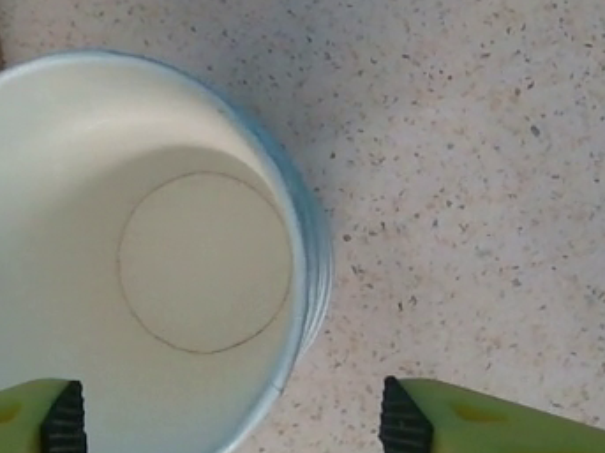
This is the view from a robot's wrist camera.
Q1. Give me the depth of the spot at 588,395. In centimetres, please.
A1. 32.2 centimetres

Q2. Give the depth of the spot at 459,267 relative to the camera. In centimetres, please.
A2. 32.9 centimetres

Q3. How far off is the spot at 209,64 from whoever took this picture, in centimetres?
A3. 34.4 centimetres

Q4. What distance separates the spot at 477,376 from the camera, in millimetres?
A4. 327 millimetres

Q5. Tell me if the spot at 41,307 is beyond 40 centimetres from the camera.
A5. no

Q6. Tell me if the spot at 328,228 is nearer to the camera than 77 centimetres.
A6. yes

